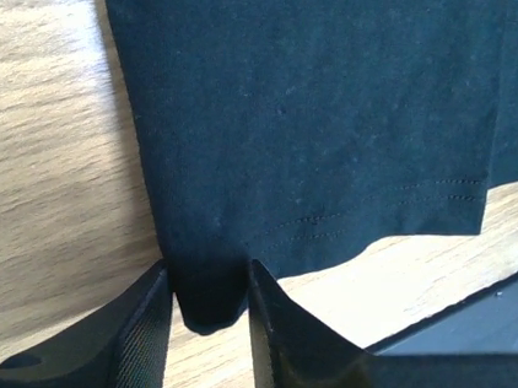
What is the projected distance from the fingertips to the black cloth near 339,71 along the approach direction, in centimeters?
The black cloth near 339,71: 3.7 cm.
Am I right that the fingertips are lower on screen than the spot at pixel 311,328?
No.
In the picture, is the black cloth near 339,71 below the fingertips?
No.
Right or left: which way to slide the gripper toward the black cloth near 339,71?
Right, as far as I can tell.
